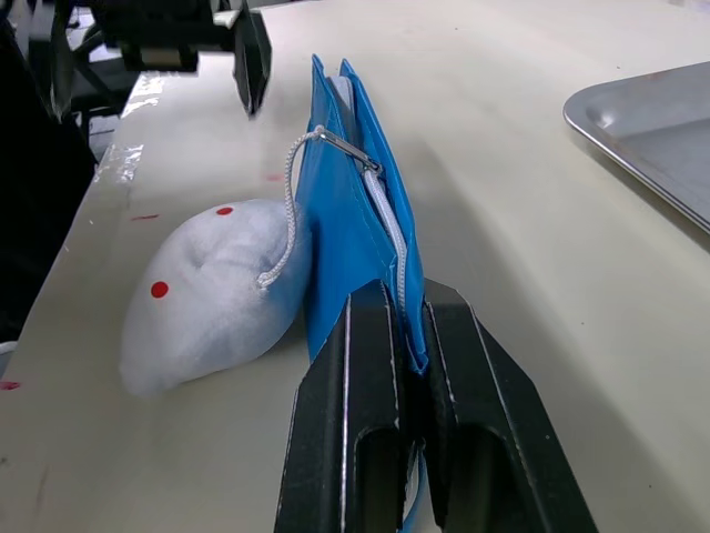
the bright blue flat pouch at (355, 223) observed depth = 11.4 cm
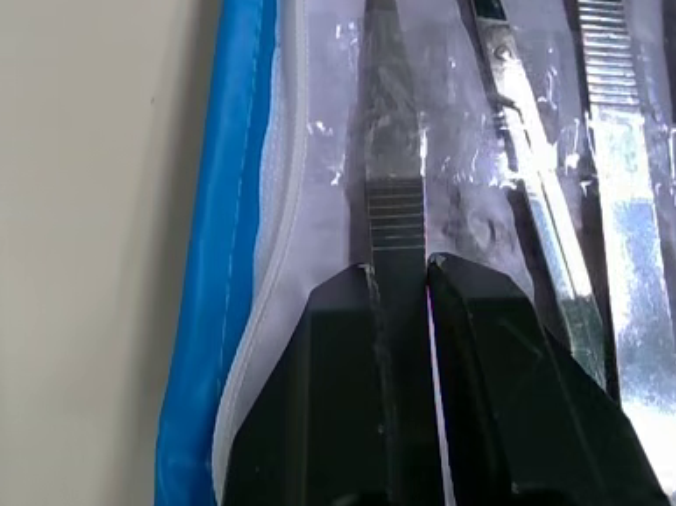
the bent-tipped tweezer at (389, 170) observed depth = 10.8 cm
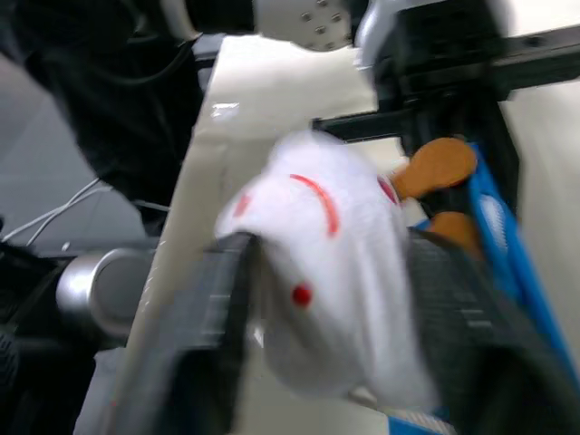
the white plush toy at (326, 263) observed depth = 7.7 cm
